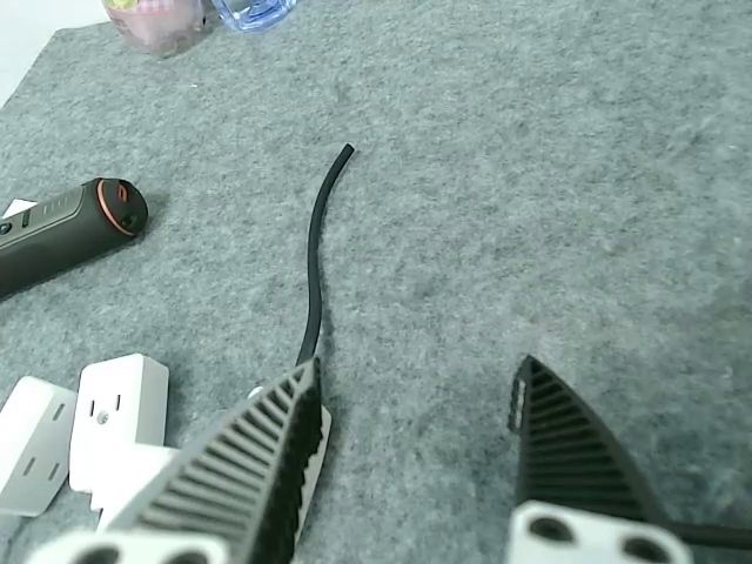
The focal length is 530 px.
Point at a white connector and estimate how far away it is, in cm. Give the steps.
Position in the image: (38, 411)
Endpoints: (25, 514), (40, 381)
Size in the image = sqrt((40 - 25)^2 + (514 - 381)^2) = 134 px
Physical size: about 5.2 cm
Depth = focal length * physical size / size in the image = 530 * 5.2 / 134 = 20.6 cm
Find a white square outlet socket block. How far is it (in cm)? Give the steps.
Position in the image: (121, 405)
Endpoints: (74, 419), (164, 427)
Size in the image = sqrt((164 - 74)^2 + (427 - 419)^2) = 90 px
Physical size: about 3.4 cm
Depth = focal length * physical size / size in the image = 530 * 3.4 / 90 = 20.0 cm
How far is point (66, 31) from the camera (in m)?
0.489
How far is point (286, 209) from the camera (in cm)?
26.7
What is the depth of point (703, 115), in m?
0.217
